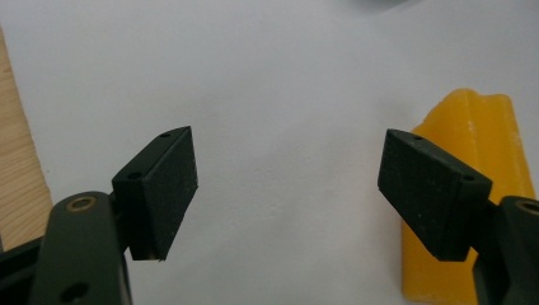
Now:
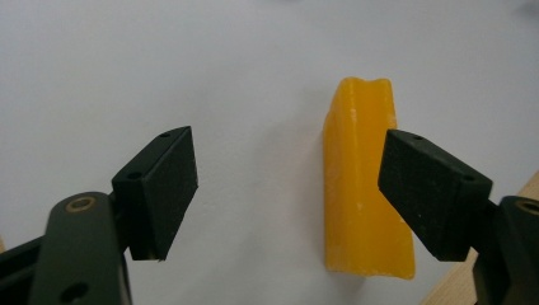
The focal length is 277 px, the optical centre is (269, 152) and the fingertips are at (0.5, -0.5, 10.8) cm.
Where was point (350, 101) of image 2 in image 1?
[465, 112]
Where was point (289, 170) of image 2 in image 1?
[364, 183]
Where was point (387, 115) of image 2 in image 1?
[509, 132]
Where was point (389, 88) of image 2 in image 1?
[510, 105]
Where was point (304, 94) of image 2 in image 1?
[382, 107]
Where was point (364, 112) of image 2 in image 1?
[481, 126]
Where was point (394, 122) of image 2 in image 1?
[519, 141]
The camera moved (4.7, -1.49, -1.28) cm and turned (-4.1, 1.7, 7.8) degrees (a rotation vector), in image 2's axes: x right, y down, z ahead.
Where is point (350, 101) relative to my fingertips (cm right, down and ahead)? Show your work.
In image 1: (465, 112)
Lens distortion: small
Without the rotation = (465, 112) rotated by (4.1, -1.7, -7.8) degrees = (447, 67)
Parallax in x = 447 - 350 = 97 px
Pixels from centre = 447 - 269 = 178 px
Depth = (focal length × move right - pixels from centre × move ahead) / parallax = (277 × 4.7 - 178 × (-1.28)) / 97 = (1301.9 - (-227.84)) / 97 = 1529.74 / 97 = 15.8 cm
Right of the camera = (x - centre x) × depth / focal length = (350 - 269) × 15.8 / 277 = 4.6 cm
Down from the camera = (y - centre y) × depth / focal length = (101 - 152) × 15.8 / 277 = -2.9 cm
From the fingertips = (right, down, depth) - fingertips = (4.6, -2.9, 15.8) - (0.5, -0.5, 10.8) = (4.1, -2.4, 5.0) cm
Between the fingers? no
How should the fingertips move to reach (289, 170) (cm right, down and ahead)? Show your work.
In image 1: (364, 183)
Lens distortion: small
Without the rotation = (364, 183) rotated by (4.1, -1.7, -7.8) degrees = (357, 150)
Parallax in x = 357 - 289 = 68 px
Pixels from centre = 357 - 269 = 88 px
Depth = (focal length × move right - pixels from centre × move ahead) / parallax = (277 × 4.7 - 88 × (-1.28)) / 68 = (1301.9 - (-112.64)) / 68 = 1414.54 / 68 = 20.8 cm
Right of the camera = (x - centre x) × depth / focal length = (289 - 269) × 20.8 / 277 = 1.5 cm
Down from the camera = (y - centre y) × depth / focal length = (170 - 152) × 20.8 / 277 = 1.4 cm
From the fingertips = (right, down, depth) - fingertips = (1.5, 1.4, 20.8) - (0.5, -0.5, 10.8) = (1.0, 1.9, 10.0) cm
Between the fingers? no
